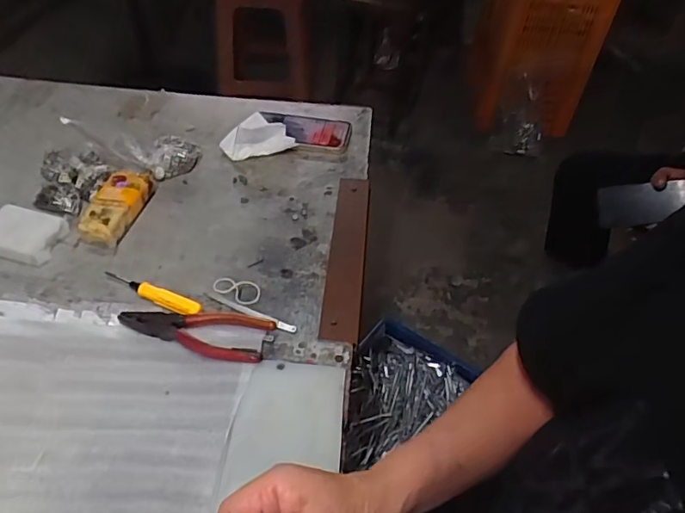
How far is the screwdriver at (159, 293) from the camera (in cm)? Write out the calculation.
Edge pixels: (104, 273), (202, 310)
True span across the view ~ 10.7 cm
Span in pixels = sqrt((202 - 104)**2 + (310 - 273)**2) = 105 px
Focal length ~ 530 px
Depth = focal length * true span / span in pixels = 530 * 10.7 / 105 = 54.0 cm
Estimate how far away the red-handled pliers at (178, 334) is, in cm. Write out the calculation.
Edge pixels: (118, 315), (276, 329)
True span across the view ~ 15.3 cm
Span in pixels = sqrt((276 - 118)**2 + (329 - 315)**2) = 159 px
Depth = focal length * true span / span in pixels = 530 * 15.3 / 159 = 51.0 cm
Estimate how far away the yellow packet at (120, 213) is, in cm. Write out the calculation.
Edge pixels: (140, 173), (89, 243)
True span across the view ~ 10.3 cm
Span in pixels = sqrt((140 - 89)**2 + (243 - 173)**2) = 87 px
Depth = focal length * true span / span in pixels = 530 * 10.3 / 87 = 62.7 cm
